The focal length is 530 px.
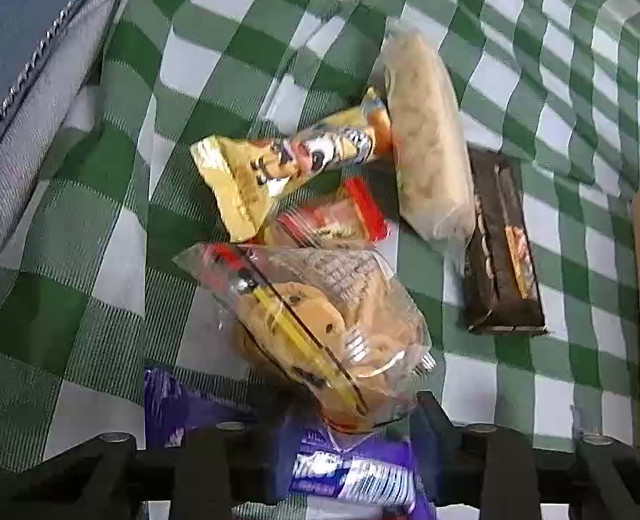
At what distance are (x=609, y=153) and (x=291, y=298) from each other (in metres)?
0.35

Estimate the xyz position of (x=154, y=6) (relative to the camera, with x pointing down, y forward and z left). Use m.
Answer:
(-0.117, 0.217, 0.078)

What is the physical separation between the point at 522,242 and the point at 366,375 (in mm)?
173

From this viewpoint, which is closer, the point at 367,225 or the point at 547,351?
the point at 367,225

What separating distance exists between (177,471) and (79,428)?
0.247 feet

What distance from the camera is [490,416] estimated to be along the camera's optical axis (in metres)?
0.23

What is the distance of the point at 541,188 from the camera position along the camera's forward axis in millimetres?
320

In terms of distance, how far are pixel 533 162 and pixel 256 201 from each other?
0.698ft

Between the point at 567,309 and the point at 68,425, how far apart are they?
270 mm

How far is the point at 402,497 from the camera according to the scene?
17.3 centimetres

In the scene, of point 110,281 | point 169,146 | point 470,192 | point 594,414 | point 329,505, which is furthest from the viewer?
point 594,414

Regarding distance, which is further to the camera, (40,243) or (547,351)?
(547,351)

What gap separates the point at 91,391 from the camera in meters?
0.14

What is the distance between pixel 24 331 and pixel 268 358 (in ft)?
0.24

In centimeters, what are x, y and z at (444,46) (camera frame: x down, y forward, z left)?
(-13.7, 31.4, -7.8)

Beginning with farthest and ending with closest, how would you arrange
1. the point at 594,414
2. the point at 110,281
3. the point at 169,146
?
1. the point at 594,414
2. the point at 169,146
3. the point at 110,281

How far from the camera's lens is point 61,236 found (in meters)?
0.15

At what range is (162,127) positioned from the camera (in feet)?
0.70

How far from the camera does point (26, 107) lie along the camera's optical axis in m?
0.17

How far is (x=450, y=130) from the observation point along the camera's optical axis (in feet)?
0.78

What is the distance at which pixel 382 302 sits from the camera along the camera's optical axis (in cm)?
14.4

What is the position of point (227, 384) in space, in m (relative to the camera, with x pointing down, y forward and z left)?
(0.045, 0.187, 0.034)

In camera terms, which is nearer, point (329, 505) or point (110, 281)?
point (110, 281)
